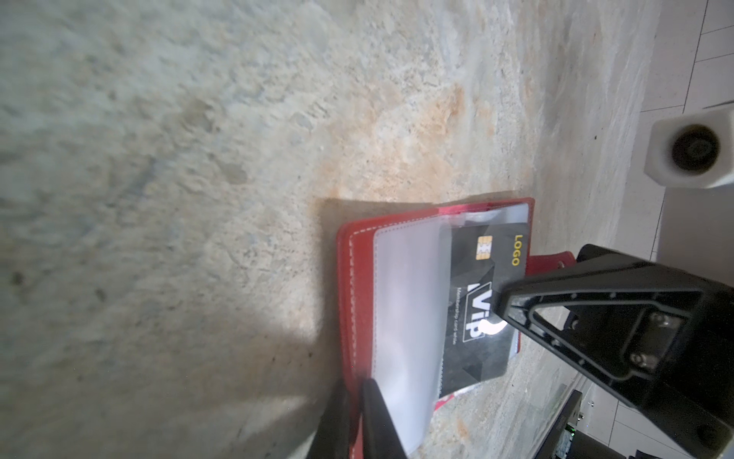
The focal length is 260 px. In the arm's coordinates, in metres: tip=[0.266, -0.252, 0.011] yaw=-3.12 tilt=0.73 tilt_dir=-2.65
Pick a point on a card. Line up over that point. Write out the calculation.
Card: at (472, 349)
Going straight down, the gripper lands at: (348, 387)
Error right in the image: about 0.078 m
Error up in the image: about -0.012 m (measured in the arm's xy plane; from this camera angle, the point appears above the landing spot)
Image right, in the arm's axes = (cos(yaw), sin(yaw)) = (cos(-3.12), sin(-3.12)) = (-1.000, -0.022)
Image up, in the arm's axes = (-sin(yaw), cos(yaw)) = (0.022, -1.000)
Move = error right * image right + error up * image up = 0.078 * (-1.000, -0.022) + (-0.012) * (0.022, -1.000) = (-0.078, 0.010) m
Goal = tip + move = (0.266, -0.252) + (-0.078, 0.010) = (0.188, -0.242) m
Distance to move = sqrt((-0.078)^2 + 0.010^2) = 0.079 m
Lined up before moving (within 0.02 m)? 0.079 >= 0.02, so no
